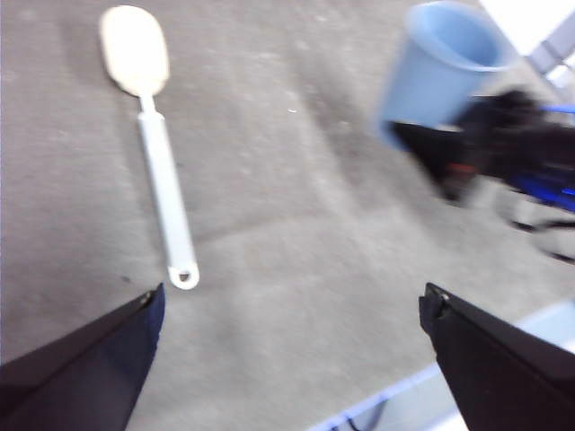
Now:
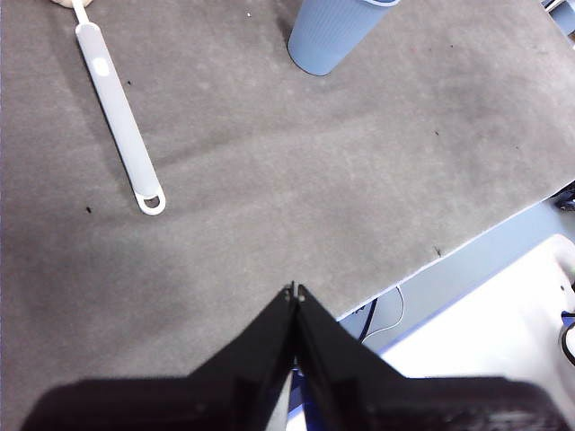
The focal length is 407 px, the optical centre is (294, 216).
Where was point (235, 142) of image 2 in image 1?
[267, 224]
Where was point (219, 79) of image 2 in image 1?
[259, 166]
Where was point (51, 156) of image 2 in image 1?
[102, 227]
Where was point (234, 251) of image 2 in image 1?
[255, 332]
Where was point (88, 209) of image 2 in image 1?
[126, 279]
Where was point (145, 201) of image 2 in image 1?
[180, 275]
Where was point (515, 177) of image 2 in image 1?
[539, 279]
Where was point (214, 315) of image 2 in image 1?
[228, 396]
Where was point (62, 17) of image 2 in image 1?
[129, 104]
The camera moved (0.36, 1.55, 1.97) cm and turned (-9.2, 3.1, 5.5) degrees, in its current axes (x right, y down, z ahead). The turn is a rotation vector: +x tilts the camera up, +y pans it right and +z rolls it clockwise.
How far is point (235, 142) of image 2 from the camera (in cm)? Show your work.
Same point in image 1: (267, 224)
Lens distortion: small
Corrected for the turn = (267, 224) rotated by (9.2, -3.1, -5.5) degrees = (242, 162)
Disparity in y = 162 − 142 = 20 px
Pixels from centre = 162 − 216 = -54 px
Depth = (focal length × move down − pixels from centre × move ahead) / disparity = (407 × 1.55 − (-54) × 1.97) / 20 = (630.85 − (-106.38)) / 20 = 737.23 / 20 = 36.9 cm
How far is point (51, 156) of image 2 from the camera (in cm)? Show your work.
Same point in image 1: (102, 227)
Lens distortion: small
Corrected for the turn = (102, 227) rotated by (9.2, -3.1, -5.5) degrees = (72, 181)
Disparity in y = 181 − 156 = 25 px
Pixels from centre = 181 − 216 = -35 px
Depth = (focal length × move down − pixels from centre × move ahead) / disparity = (407 × 1.55 − (-35) × 1.97) / 25 = (630.85 − (-68.95)) / 25 = 699.8 / 25 = 28.0 cm
